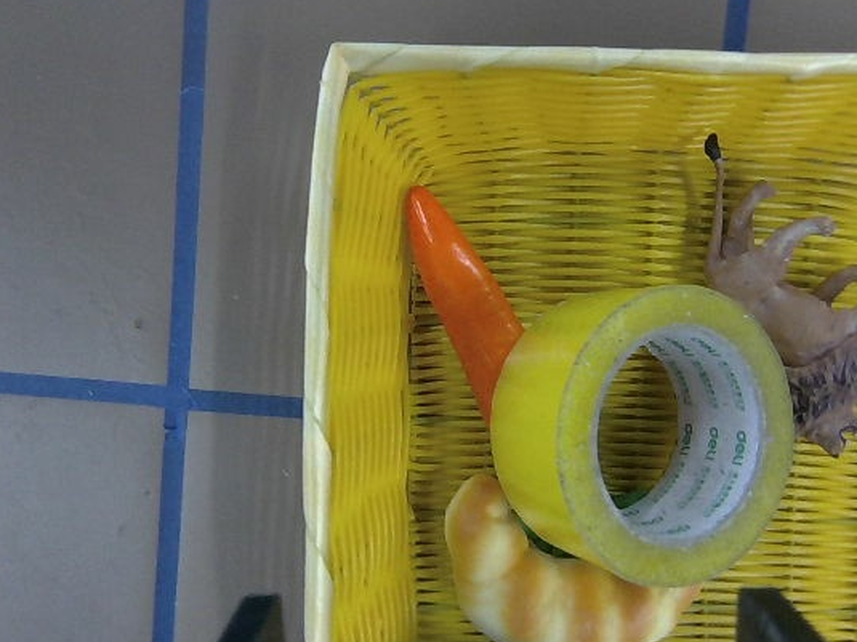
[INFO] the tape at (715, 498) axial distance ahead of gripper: 13.3 cm
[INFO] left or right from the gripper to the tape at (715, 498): Right
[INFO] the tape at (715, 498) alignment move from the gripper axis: 9.2 cm to the right / 2.0 cm down
